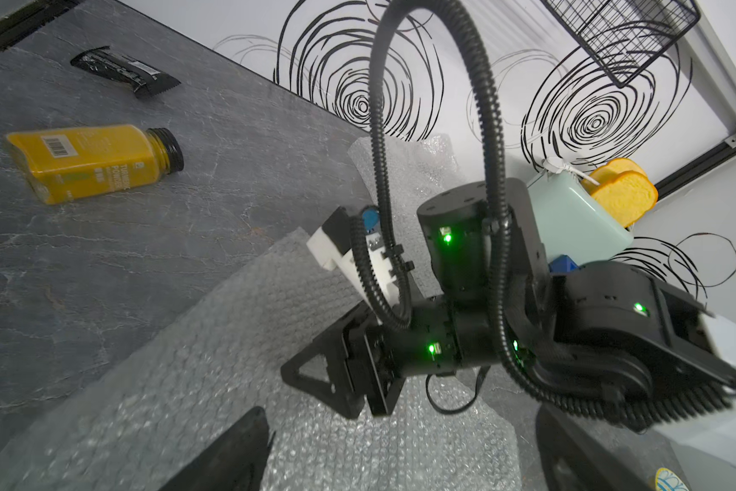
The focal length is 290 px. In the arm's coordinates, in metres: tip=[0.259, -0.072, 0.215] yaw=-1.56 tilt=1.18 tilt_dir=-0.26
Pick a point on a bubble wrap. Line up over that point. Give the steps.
Bubble wrap: at (104, 450)
Spot straight below the gripper: (268, 447)
Gap right in the picture ≈ -0.101 m
Gap up in the picture ≈ -0.004 m
Picture right, in the arm's axes = (cos(yaw), sin(yaw)) = (cos(-1.56), sin(-1.56)) = (0.011, -1.000)
Picture up, in the arm's axes = (-sin(yaw), cos(yaw)) = (1.000, 0.011)
Move = gap right * picture right + gap up * picture up = -0.101 * (0.011, -1.000) + (-0.004) * (1.000, 0.011) = (-0.005, 0.101) m
New position = tip + move = (0.259, -0.072) + (-0.005, 0.101) = (0.254, 0.029) m
Length of the move = sqrt((-0.005)^2 + 0.101^2) = 0.101 m
Already lined up (within 0.02 m)? 0.101 >= 0.02, so no
